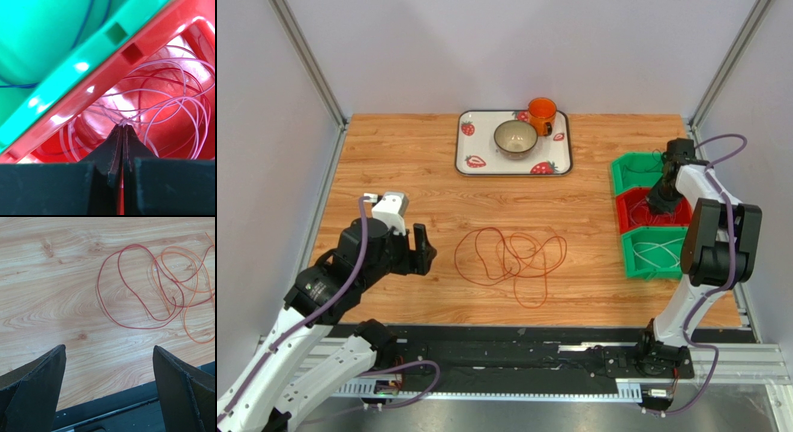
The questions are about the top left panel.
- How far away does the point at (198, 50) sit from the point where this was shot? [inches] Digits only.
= 5.5
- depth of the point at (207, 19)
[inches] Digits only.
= 2.5
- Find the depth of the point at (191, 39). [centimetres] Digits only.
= 13.6
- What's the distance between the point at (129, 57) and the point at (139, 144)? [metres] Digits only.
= 0.046
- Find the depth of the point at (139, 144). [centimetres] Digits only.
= 9.9
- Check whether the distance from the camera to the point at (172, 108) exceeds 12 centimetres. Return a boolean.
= true
